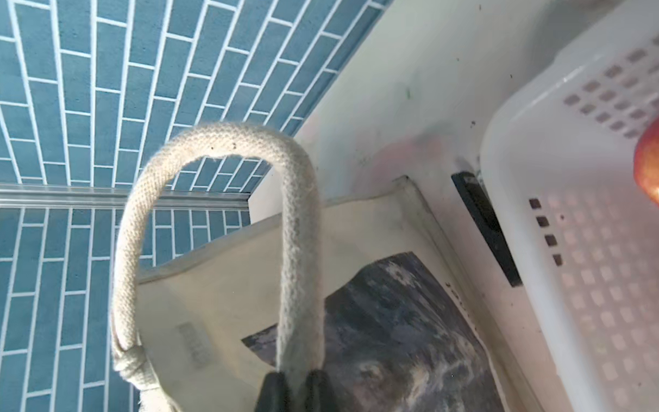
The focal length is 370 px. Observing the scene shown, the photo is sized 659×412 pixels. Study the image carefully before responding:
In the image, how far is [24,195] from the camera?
2.201 feet

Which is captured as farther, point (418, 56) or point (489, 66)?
point (418, 56)

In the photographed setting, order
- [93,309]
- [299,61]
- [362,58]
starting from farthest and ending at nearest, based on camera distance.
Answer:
[93,309] → [299,61] → [362,58]

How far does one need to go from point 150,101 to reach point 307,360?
1.917ft

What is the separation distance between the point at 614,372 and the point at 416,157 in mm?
267

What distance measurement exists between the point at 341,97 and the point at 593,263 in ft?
1.32

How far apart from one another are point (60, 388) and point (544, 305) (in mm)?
747

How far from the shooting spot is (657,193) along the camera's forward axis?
213 millimetres

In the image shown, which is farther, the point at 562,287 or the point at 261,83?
the point at 261,83

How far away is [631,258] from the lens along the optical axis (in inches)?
9.19

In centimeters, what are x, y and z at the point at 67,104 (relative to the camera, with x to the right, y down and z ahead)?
(-40.6, -14.6, 51.7)

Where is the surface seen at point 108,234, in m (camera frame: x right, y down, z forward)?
(-0.473, 0.057, 0.742)

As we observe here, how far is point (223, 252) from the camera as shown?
0.24 meters

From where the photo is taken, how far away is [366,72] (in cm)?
50.8

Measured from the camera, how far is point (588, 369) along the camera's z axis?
0.646 feet

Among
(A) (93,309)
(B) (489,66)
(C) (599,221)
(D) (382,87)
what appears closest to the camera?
(C) (599,221)

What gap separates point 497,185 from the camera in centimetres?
23.2

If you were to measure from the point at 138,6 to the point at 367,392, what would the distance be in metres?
0.46

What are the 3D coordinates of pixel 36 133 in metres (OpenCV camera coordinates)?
(-0.490, -0.112, 0.557)

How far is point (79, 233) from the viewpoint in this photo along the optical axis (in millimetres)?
712

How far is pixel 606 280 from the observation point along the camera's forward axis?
0.735 ft

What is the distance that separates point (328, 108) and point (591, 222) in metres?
0.41

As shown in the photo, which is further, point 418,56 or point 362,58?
point 362,58
